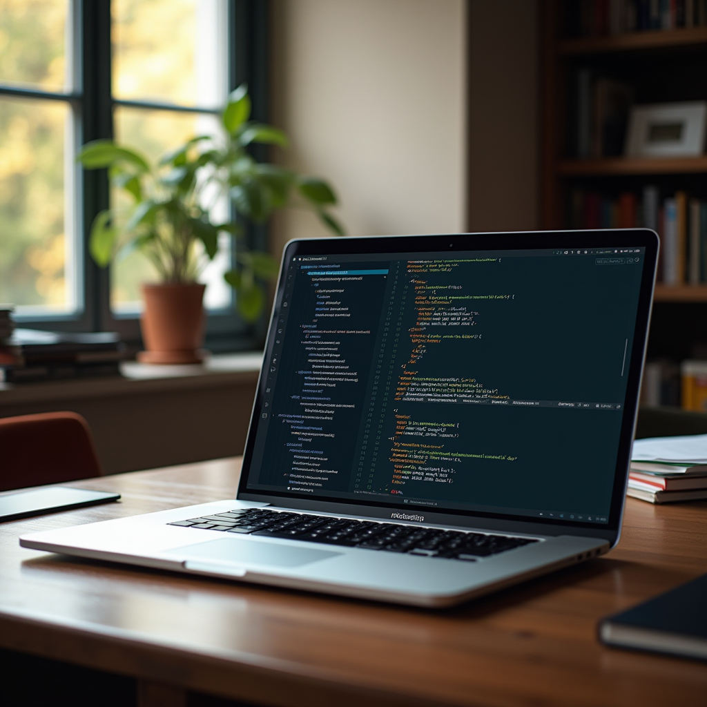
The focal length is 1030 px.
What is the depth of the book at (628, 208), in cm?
342.1
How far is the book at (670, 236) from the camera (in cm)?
332.0
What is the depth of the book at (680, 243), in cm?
330.3
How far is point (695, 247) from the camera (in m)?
3.291
